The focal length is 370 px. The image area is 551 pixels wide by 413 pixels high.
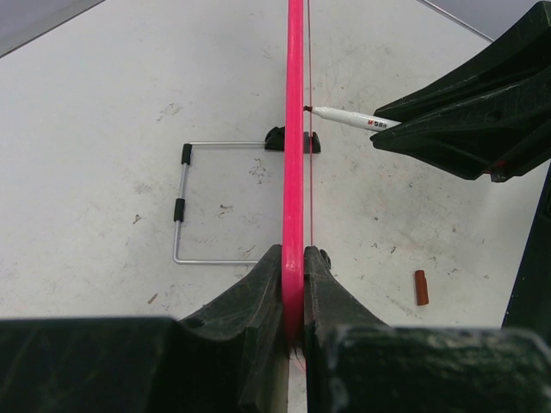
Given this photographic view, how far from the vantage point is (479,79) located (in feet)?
0.718

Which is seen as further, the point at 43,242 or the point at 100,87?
the point at 100,87

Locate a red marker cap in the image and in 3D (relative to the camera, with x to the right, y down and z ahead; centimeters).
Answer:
(420, 287), at (16.9, 9.4, 41.7)

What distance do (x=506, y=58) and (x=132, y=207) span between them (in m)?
0.378

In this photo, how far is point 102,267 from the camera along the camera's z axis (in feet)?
1.295

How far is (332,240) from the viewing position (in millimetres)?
440

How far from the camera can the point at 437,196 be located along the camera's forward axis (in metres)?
0.488

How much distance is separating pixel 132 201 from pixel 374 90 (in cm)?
38.0

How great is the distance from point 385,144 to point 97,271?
31.1 cm

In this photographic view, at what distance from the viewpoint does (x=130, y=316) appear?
373mm

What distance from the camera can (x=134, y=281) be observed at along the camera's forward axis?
392 mm

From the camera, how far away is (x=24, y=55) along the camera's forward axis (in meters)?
0.509

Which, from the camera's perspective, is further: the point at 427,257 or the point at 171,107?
the point at 171,107

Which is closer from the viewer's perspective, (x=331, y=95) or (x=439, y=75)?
(x=331, y=95)

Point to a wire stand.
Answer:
(182, 202)

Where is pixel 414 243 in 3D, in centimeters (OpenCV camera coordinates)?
(17.4, 4.7, 45.0)

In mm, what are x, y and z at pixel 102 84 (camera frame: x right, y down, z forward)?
(-223, -157, 502)

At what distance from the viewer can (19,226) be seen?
15.94 inches

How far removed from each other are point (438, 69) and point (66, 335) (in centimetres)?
68.8
